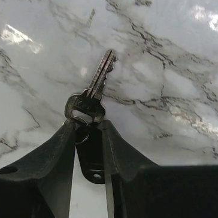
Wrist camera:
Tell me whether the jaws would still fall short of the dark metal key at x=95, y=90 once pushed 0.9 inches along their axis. no
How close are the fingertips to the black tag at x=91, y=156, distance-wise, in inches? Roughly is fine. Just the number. 1
